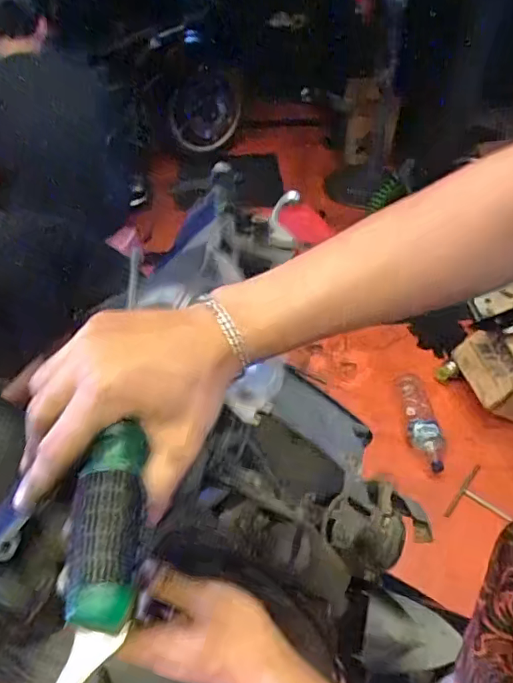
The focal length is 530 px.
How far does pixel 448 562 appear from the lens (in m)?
1.34

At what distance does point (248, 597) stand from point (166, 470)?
0.14 metres

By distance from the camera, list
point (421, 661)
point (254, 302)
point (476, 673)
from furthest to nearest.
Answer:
point (421, 661), point (476, 673), point (254, 302)

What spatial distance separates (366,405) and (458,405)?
311 millimetres

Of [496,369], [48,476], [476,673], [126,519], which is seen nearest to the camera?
[126,519]

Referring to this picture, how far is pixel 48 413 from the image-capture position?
289 mm

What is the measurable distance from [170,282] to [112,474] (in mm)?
227

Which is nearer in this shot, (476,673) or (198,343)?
(198,343)

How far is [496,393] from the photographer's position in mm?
1503

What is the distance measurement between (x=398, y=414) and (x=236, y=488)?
3.763 feet

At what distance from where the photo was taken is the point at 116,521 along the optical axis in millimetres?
238

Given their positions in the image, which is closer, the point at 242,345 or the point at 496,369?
the point at 242,345

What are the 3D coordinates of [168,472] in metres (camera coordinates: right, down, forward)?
(-0.048, 0.071, 0.283)

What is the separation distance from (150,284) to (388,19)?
10.42 inches

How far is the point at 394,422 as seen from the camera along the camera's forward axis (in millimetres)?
1555

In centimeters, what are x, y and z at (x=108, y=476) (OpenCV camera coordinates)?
(-7.2, 6.6, 25.5)

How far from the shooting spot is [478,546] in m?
1.36

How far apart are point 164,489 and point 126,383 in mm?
60

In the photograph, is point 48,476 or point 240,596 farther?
point 240,596

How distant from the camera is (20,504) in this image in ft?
0.96

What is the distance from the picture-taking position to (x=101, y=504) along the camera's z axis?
244 millimetres

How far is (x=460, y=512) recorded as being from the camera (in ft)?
4.64

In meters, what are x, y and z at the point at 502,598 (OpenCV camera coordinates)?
(0.190, 0.199, 0.406)
